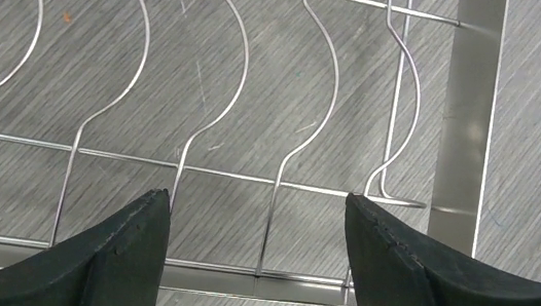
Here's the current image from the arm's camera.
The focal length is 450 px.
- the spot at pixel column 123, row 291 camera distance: 101 mm
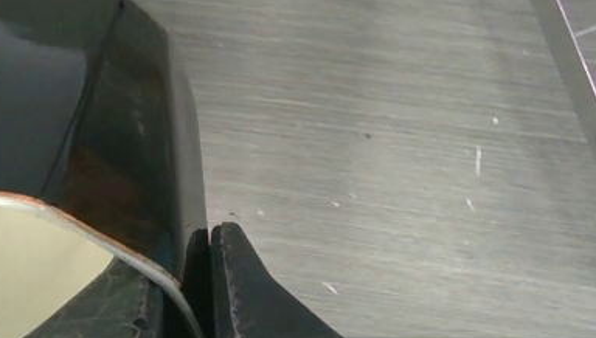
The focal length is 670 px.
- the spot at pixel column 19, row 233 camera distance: 140 mm
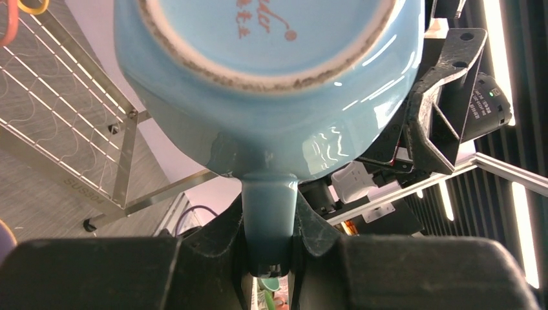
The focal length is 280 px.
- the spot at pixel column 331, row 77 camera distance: 66 mm
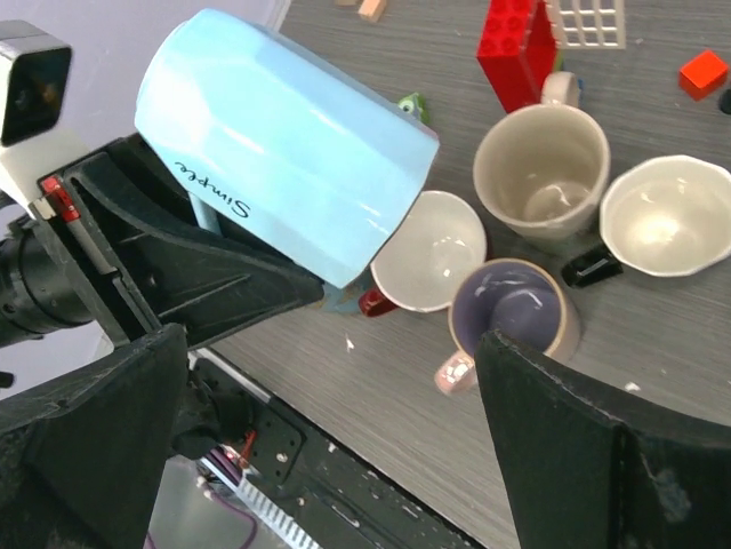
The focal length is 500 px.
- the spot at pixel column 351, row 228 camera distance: 193 mm
